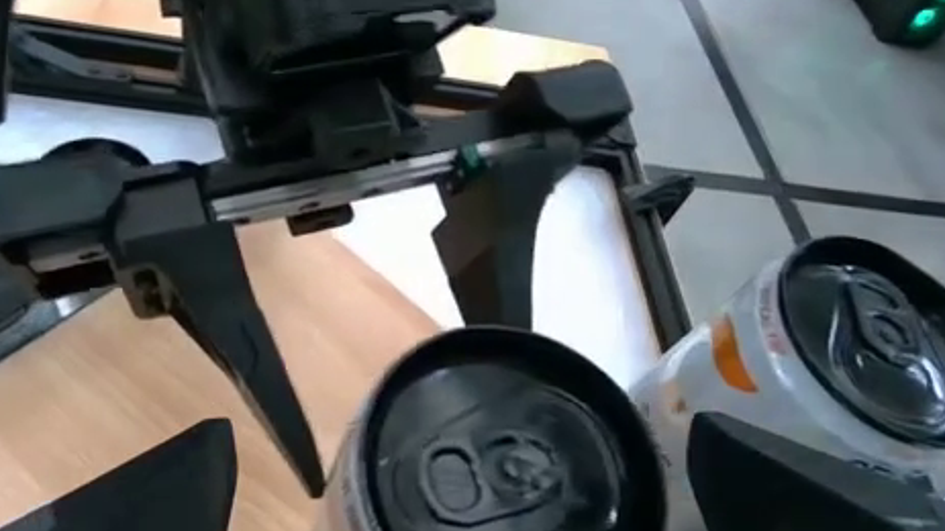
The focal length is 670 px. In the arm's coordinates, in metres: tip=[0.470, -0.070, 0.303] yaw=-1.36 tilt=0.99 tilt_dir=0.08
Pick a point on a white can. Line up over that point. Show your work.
White can: at (486, 513)
Spot straight below the gripper: (459, 457)
Error right in the image ≈ 0.004 m
Error up in the image ≈ -0.009 m
Image right, in the arm's axes = (cos(yaw), sin(yaw)) = (cos(-1.36), sin(-1.36)) = (0.209, -0.978)
Image up, in the arm's axes = (-sin(yaw), cos(yaw)) = (0.978, 0.209)
Move = error right × image right + error up × image up = 0.004 × (0.209, -0.978) + (-0.009) × (0.978, 0.209) = (-0.008, -0.006) m
Target = tip + move = (0.470, -0.070) + (-0.008, -0.006) = (0.462, -0.076) m
Distance to move = √((-0.008)² + (-0.006)²) = 0.010 m
Lined up already (within 0.02 m)? 0.010 < 0.02, so yes
